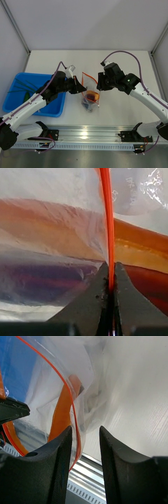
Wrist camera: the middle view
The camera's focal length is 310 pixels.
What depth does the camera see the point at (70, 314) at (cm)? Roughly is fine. Approximately 9 centimetres.
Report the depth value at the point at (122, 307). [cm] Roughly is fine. It's about 9 centimetres away.
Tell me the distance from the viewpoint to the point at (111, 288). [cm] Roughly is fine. It's roughly 11 centimetres from the lens.
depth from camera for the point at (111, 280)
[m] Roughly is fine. It's roughly 0.12 metres from the lens.
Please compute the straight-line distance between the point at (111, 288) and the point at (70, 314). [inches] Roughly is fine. Estimated: 1 inch.
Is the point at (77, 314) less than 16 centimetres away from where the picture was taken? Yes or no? Yes
